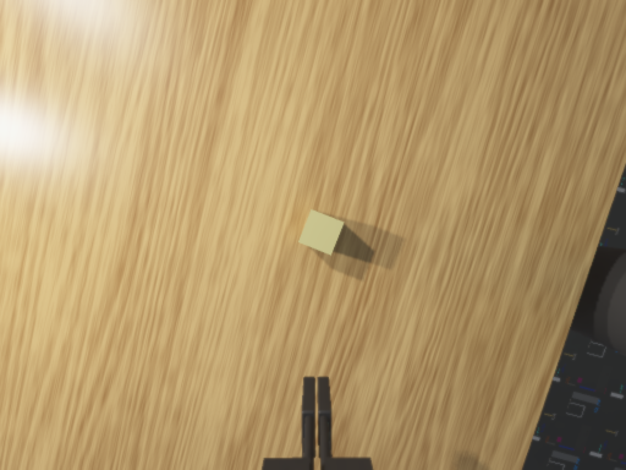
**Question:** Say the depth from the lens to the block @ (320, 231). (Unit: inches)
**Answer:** 8.4 inches

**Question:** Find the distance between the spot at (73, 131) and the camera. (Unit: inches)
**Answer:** 9.3 inches

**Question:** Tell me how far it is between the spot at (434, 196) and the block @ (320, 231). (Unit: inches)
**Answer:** 3.5 inches

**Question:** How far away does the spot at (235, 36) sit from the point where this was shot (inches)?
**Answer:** 9.0 inches

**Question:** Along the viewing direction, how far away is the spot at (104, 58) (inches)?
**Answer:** 9.1 inches

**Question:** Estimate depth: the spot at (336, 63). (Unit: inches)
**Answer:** 8.9 inches

